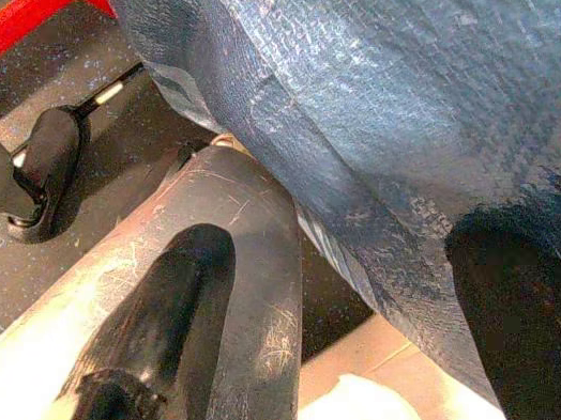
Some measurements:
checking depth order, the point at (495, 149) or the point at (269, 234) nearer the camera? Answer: The point at (495, 149)
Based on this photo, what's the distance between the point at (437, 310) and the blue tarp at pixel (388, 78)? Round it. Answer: 3 inches
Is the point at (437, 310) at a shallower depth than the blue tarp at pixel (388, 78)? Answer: No
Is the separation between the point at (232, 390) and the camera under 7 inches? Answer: Yes
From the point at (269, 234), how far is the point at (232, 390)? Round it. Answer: 3 inches
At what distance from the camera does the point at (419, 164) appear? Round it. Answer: 3 inches
